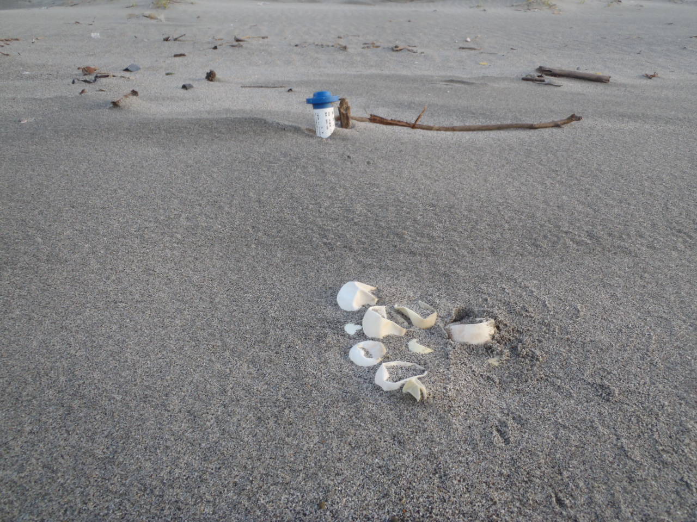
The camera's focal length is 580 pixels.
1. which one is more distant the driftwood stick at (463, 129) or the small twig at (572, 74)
The small twig.
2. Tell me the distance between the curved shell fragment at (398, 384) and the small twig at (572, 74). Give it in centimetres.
107.1 cm.
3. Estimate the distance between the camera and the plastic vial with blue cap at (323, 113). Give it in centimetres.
89.8 cm.
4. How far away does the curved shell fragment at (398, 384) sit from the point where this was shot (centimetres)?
51.6 cm.
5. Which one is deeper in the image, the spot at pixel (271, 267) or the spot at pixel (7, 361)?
The spot at pixel (271, 267).
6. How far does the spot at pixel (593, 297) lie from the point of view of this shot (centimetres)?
60.0 cm.
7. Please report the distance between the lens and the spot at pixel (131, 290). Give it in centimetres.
61.7 cm.
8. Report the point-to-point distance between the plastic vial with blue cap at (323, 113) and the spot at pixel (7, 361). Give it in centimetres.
55.9 cm.
